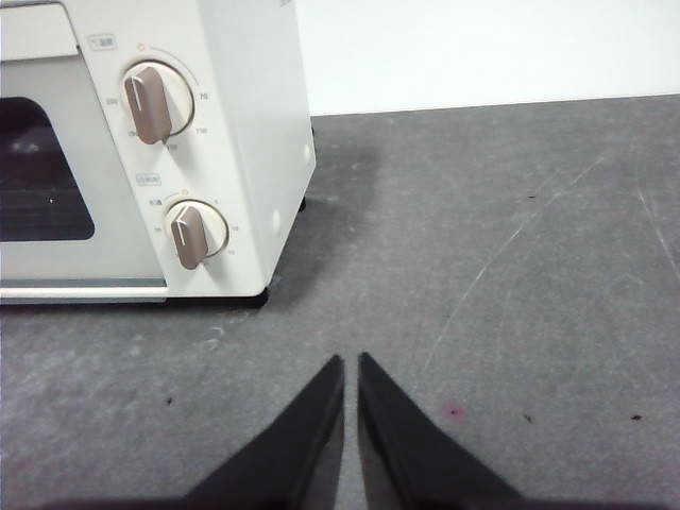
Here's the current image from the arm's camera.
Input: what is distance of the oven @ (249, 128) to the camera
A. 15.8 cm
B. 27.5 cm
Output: B
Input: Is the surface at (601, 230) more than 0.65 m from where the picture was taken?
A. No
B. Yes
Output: A
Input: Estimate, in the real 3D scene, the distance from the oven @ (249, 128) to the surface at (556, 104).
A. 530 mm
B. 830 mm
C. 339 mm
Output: A
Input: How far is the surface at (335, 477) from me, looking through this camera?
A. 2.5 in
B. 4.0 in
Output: B
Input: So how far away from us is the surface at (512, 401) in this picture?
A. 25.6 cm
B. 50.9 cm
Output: A
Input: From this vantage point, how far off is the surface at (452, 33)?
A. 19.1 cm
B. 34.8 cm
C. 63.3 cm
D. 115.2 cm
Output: C
